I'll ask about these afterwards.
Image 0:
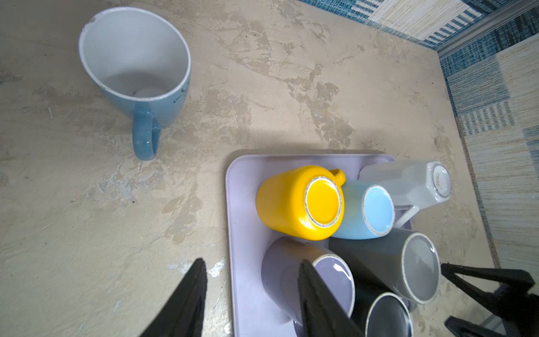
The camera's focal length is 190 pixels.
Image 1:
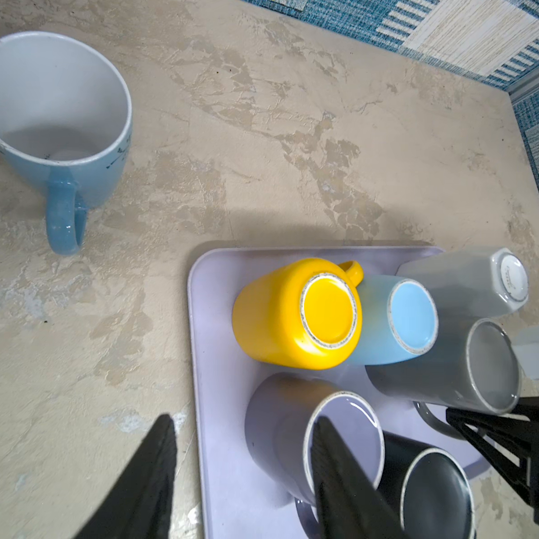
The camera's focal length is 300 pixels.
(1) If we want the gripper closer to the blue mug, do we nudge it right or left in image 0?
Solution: Right
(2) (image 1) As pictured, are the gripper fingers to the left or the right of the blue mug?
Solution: Right
